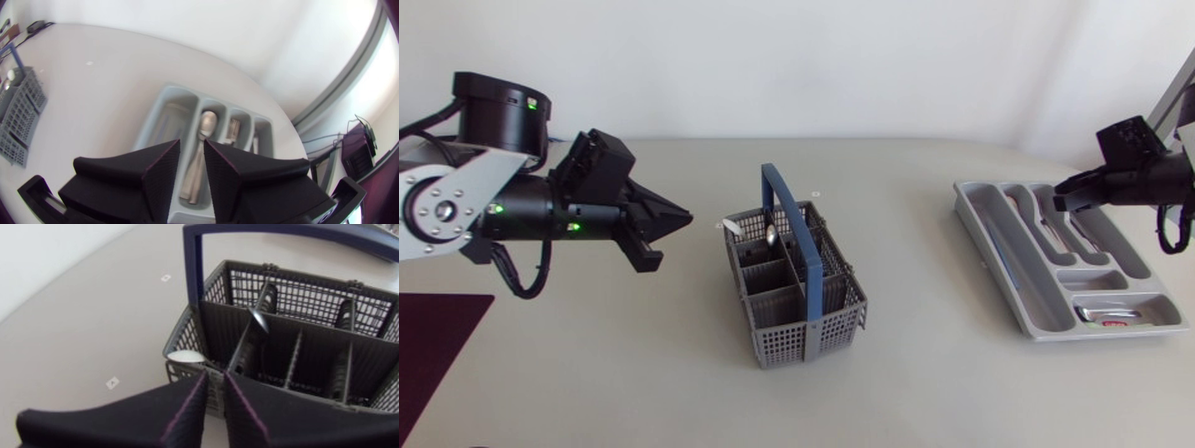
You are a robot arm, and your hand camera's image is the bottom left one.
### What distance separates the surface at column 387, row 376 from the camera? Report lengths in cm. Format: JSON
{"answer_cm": 21}

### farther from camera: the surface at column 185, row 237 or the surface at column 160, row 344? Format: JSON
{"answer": "surface at column 160, row 344"}

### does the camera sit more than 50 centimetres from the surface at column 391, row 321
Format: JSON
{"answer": false}

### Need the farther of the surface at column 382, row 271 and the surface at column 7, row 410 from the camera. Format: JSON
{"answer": "surface at column 382, row 271"}

